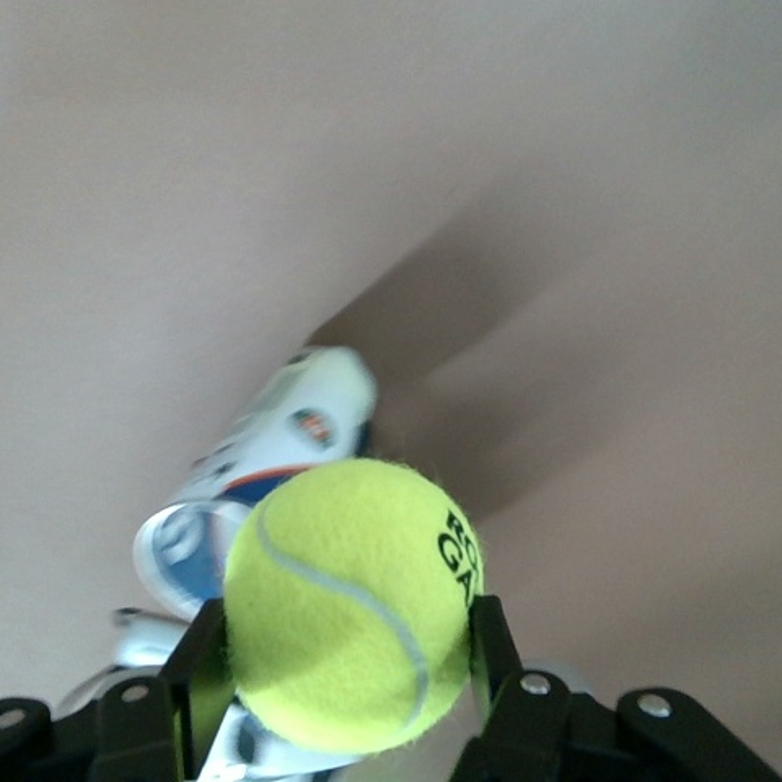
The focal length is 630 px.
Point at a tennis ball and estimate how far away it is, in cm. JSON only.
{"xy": [354, 569], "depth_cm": 12.4}
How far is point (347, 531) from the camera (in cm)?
12.8
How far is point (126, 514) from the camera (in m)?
0.56
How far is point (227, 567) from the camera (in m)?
0.14
